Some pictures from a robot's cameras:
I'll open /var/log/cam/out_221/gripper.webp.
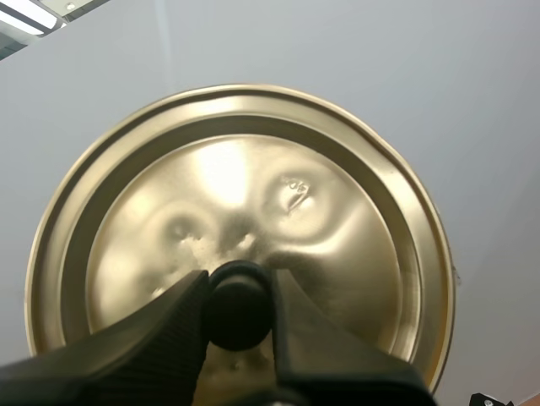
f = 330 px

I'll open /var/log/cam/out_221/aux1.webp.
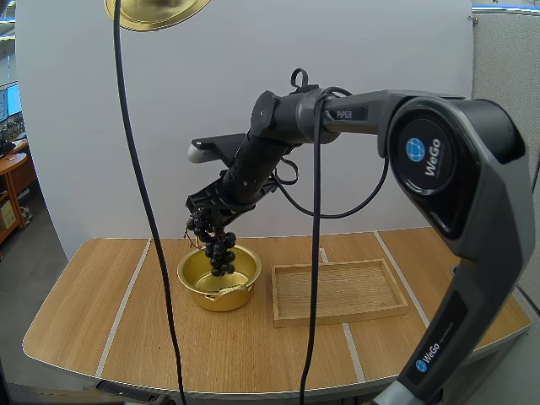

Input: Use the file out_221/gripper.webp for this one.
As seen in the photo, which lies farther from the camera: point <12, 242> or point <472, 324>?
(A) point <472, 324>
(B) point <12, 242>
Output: A
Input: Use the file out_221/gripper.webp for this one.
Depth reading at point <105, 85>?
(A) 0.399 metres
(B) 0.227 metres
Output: A
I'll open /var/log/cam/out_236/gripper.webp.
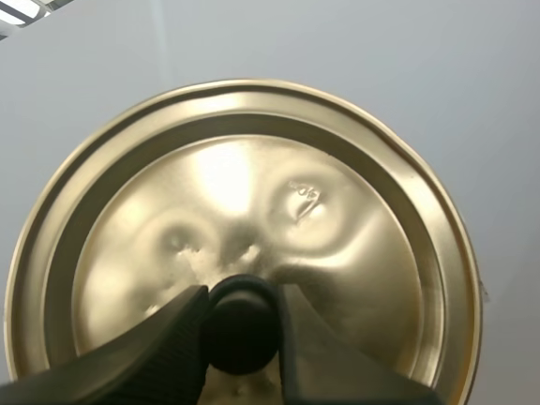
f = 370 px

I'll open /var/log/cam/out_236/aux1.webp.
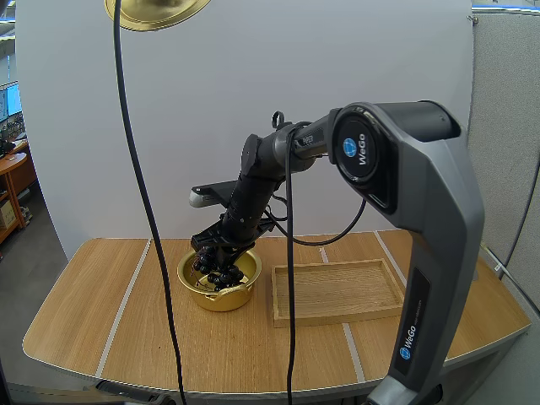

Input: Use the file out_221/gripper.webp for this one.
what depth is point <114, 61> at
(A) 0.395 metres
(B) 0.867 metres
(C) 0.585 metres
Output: A
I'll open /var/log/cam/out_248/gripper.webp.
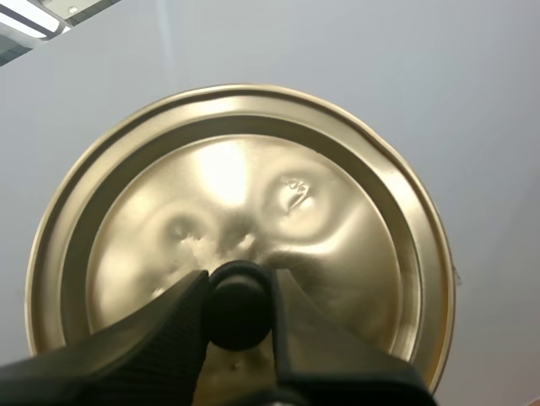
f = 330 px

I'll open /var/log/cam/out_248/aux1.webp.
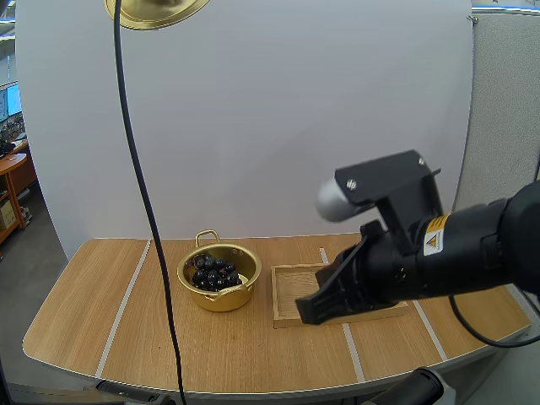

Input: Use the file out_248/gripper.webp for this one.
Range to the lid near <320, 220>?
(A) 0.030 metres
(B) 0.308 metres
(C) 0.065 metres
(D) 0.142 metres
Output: D
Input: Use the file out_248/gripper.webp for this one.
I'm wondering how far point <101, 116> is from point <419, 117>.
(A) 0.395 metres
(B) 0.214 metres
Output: A
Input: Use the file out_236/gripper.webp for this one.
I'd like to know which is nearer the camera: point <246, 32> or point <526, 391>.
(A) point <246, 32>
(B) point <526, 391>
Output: A
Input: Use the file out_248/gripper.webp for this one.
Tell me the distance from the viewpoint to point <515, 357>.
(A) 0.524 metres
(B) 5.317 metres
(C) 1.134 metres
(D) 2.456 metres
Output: A
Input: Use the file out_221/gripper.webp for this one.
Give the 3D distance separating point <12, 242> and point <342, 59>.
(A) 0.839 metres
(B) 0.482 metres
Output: B
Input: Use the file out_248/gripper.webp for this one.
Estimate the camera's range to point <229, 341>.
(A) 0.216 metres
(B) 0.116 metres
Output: B
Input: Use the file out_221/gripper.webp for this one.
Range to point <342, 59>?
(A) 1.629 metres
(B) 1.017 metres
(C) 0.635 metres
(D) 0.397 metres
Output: D
